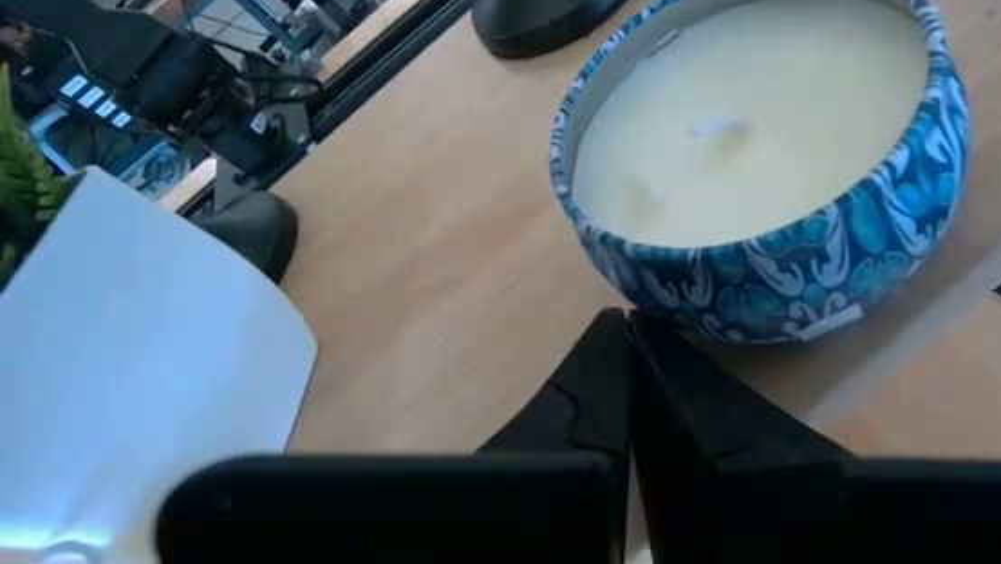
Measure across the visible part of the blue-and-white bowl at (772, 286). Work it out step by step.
Real size ~ 5.5 cm
Edge pixels: (580, 237), (955, 67)
Size in the image = sqrt((955 - 580)**2 + (237 - 67)**2) = 412 px
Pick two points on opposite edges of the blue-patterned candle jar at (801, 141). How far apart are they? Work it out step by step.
Real size ~ 5.6 cm
Edge pixels: (572, 218), (962, 88)
Size in the image = sqrt((962 - 572)**2 + (218 - 88)**2) = 411 px
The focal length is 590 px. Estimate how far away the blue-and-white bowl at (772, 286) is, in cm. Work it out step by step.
Distance from the camera = focal length * real size / size in the image = 590 * 5.5 / 412 = 7.9 cm
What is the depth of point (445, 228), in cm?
16.2
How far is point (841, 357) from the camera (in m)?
0.092
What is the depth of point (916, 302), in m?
0.091
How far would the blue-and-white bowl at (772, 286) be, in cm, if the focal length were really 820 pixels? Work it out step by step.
Distance from the camera = focal length * real size / size in the image = 820 * 5.5 / 412 = 10.9 cm
